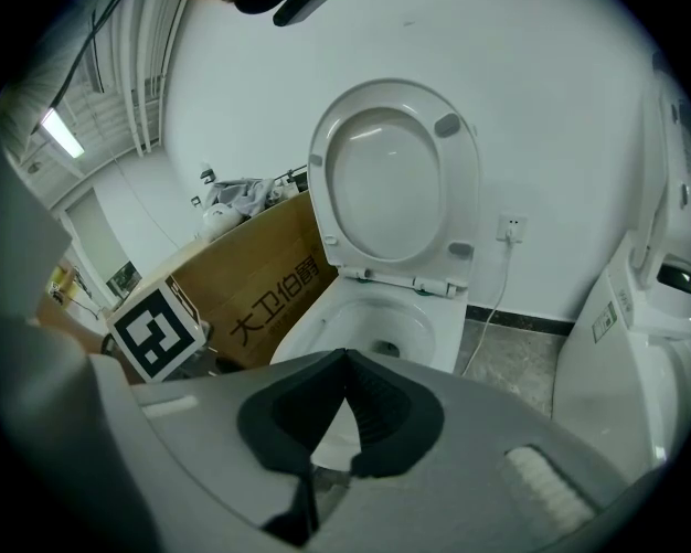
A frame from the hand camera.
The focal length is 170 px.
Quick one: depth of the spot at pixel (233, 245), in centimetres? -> 34.4
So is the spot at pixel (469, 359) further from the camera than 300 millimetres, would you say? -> Yep
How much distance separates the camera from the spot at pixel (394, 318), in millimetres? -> 436
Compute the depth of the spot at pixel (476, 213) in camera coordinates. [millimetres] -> 205
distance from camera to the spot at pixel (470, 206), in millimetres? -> 205
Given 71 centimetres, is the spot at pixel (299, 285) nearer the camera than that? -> Yep
